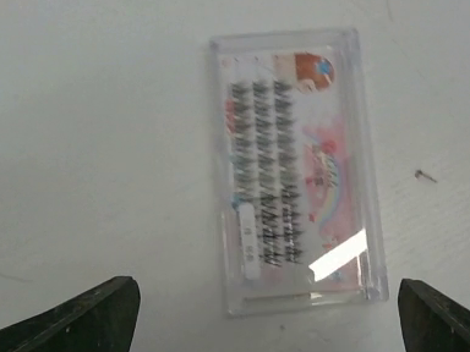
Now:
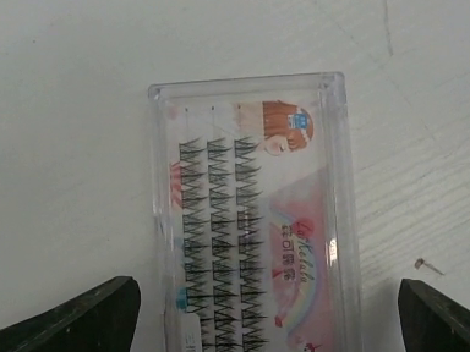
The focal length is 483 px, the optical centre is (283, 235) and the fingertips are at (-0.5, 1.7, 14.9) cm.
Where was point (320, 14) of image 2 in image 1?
out of view
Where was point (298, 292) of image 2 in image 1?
[326, 195]
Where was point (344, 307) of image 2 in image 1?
[362, 205]
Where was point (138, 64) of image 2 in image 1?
[198, 25]
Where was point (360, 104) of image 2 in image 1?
[370, 56]
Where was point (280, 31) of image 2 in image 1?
[306, 1]
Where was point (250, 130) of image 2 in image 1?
[285, 74]
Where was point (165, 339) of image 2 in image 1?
[225, 230]
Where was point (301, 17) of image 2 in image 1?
out of view
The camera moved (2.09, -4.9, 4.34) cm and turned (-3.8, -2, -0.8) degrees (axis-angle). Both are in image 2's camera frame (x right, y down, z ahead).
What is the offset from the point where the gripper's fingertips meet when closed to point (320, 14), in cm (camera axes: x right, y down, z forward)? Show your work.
Match in image 1: out of view, so can't triangulate
Depth ≈ 16.6 cm
Right of the camera = (x - centre x) × depth / focal length = (320 - 283) × 16.6 / 483 = 1.3 cm
Down from the camera = (y - centre y) × depth / focal length = (14 - 235) × 16.6 / 483 = -7.6 cm
Offset = (right, down, depth) - fingertips = (1.3, -7.6, 16.6) - (-0.5, 1.7, 14.9) = (1.8, -9.3, 1.7) cm
Would closing now pinch that exact spot? no
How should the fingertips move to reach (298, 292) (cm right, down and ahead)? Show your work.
Match in image 1: (326, 195)
Lens distortion: small
Without the rotation = (326, 195) rotated by (3.8, 2, 0.8) degrees = (344, 163)
Shift in y = 163 - 292 = -129 px
Pixels from centre = 163 - 235 = -72 px
Depth = (focal length × move down - pixels from centre × move ahead) / shift = (483 × (-4.9) - (-72) × 4.34) / (-129) = (-2366.7 - (-312.48)) / (-129) = -2054.22 / (-129) = 15.9 cm
Right of the camera = (x - centre x) × depth / focal length = (298 - 283) × 15.9 / 483 = 0.5 cm
Down from the camera = (y - centre y) × depth / focal length = (292 - 235) × 15.9 / 483 = 1.9 cm
Offset = (right, down, depth) - fingertips = (0.5, 1.9, 15.9) - (-0.5, 1.7, 14.9) = (1.0, 0.2, 1.0) cm
Would closing now pinch that exact spot? maybe
